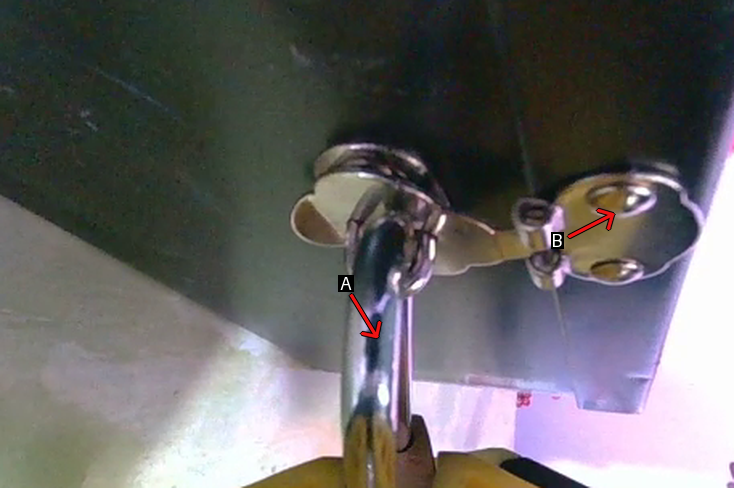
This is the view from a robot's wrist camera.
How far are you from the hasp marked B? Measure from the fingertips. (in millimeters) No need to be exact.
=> 50 mm
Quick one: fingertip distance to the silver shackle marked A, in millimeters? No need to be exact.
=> 36 mm
